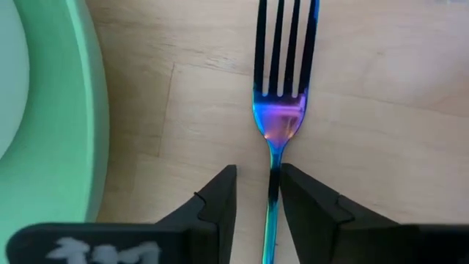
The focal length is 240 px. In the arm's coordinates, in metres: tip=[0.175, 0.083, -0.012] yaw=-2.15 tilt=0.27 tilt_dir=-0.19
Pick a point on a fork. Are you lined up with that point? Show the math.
Fork: at (280, 117)
Going straight down, the gripper lands at: (259, 170)
Error right in the picture ≈ 0.009 m
Error up in the picture ≈ 0.026 m
Picture right, in the arm's axes = (cos(yaw), sin(yaw)) = (cos(-2.15), sin(-2.15)) = (-0.547, -0.837)
Picture up, in the arm's axes = (-sin(yaw), cos(yaw)) = (0.837, -0.547)
Move = error right · picture right + error up · picture up = 0.009 · (-0.547, -0.837) + 0.026 · (0.837, -0.547) = (0.017, -0.022) m
Goal = tip + move = (0.175, 0.083) + (0.017, -0.022) = (0.192, 0.061) m
Distance to move = √(0.017² + (-0.022)²) = 0.028 m
Lined up (within 0.02 m)? 0.028 ≥ 0.02, so no
